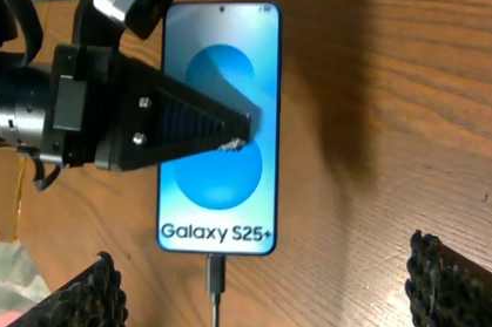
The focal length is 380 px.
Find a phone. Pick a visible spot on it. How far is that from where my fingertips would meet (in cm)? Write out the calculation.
Where the fingertips would meet: at (251, 283), depth ≈ 9.5 cm
Phone: at (223, 35), depth ≈ 23.2 cm
Forward = object depth - fingertip depth = 23.2 - 9.5 = 13.7 cm
Right of the fingertips ≈ -1.7 cm
Down from the fingertips ≈ -10.1 cm
Total distance = sqrt(forward^2 + right^2 + down^2) = sqrt(13.7^2 + (-1.7)^2 + (-10.1)^2) = 17.1 cm
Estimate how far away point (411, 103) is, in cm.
25.6
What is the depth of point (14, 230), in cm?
86.2
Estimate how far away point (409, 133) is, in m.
0.26
